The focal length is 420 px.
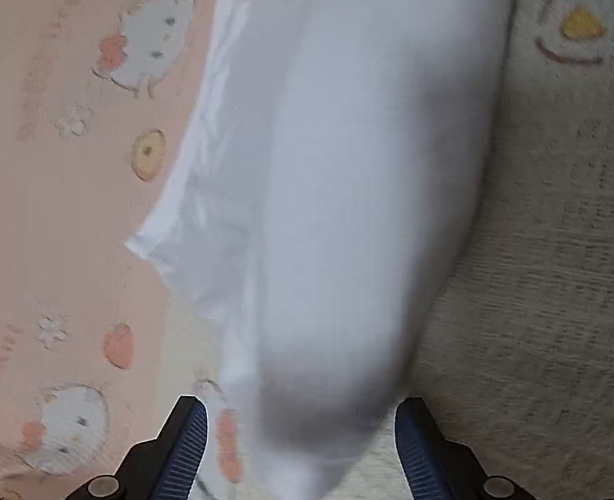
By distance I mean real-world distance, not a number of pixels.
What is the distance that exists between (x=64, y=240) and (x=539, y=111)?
1.883 ft

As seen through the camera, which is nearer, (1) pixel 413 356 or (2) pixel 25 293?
(1) pixel 413 356

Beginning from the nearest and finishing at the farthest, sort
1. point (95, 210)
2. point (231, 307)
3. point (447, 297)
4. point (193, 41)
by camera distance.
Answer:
1. point (447, 297)
2. point (231, 307)
3. point (193, 41)
4. point (95, 210)

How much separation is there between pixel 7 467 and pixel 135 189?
485mm

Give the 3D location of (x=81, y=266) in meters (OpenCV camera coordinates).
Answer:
(-0.315, 0.018, 0.514)

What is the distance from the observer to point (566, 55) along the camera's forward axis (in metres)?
0.09

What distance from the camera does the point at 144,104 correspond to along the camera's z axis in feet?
1.63

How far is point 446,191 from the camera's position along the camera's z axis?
11.1 centimetres

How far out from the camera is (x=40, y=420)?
509mm

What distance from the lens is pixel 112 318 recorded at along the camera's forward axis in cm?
52.9

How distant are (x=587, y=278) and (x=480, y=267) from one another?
3.2 cm

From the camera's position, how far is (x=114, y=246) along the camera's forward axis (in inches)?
20.33

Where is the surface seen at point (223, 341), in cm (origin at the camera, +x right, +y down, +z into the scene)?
(-4.6, 5.0, 22.0)

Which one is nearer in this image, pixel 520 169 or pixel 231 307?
pixel 520 169

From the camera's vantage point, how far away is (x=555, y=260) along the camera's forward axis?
0.294ft

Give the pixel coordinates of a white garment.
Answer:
[346,157]

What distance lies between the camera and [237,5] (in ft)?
0.97

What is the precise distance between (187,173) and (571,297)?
307 mm
